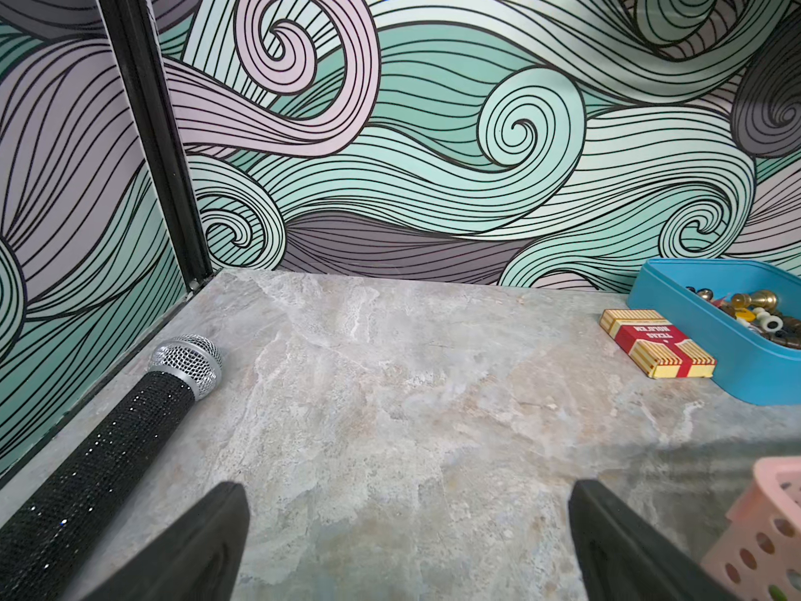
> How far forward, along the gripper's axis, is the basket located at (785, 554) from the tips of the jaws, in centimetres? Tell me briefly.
Around 2.7 cm to go.
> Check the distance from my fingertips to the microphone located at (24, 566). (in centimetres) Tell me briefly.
19.8 cm, roughly.
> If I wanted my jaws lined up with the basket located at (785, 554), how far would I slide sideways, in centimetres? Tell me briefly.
From here, 17.4 cm to the right.
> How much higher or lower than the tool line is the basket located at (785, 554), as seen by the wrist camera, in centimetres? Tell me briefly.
Target offset 7.7 cm down.
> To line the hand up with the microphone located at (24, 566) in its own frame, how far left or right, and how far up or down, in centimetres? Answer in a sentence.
Shift 17.7 cm to the left and 8.3 cm down.
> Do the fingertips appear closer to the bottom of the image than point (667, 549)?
No.
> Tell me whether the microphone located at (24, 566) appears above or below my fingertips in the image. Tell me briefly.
In the image, the microphone located at (24, 566) is below the fingertips.
